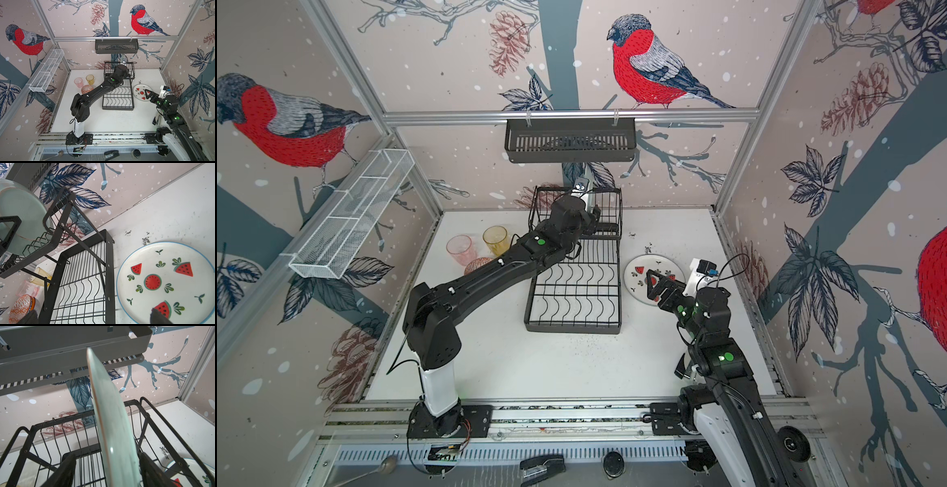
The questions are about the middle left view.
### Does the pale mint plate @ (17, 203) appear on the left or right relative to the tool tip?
left

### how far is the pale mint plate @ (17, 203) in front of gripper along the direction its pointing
239 mm

